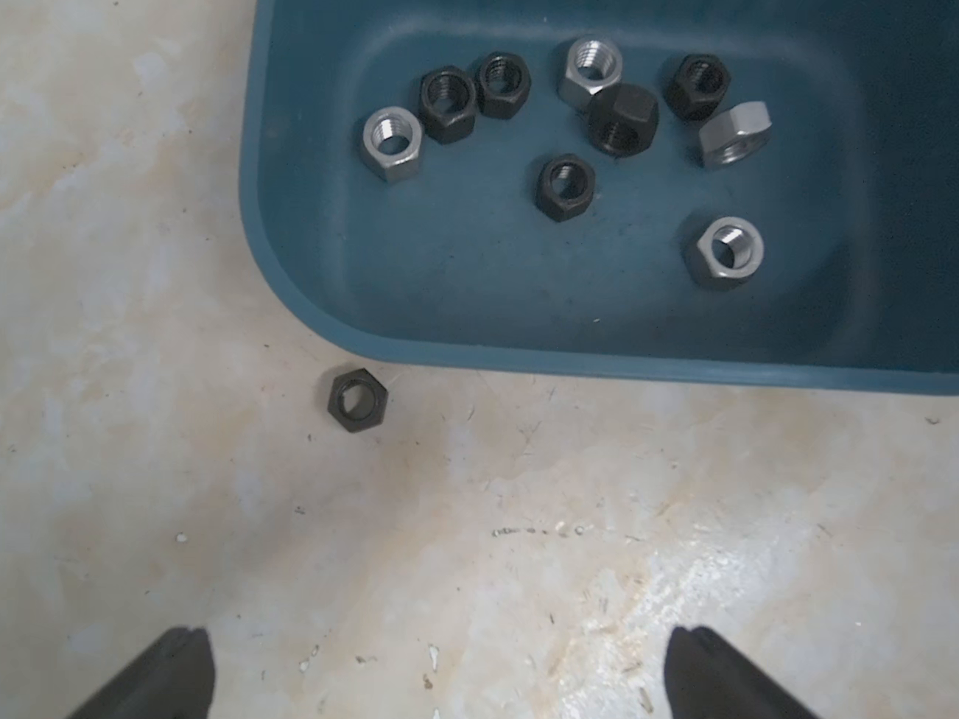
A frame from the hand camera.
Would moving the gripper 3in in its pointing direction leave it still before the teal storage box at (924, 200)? yep
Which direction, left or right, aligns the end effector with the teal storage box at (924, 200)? right
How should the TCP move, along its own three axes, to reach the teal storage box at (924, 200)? 7.2in right, 2.2in up and 4.9in forward
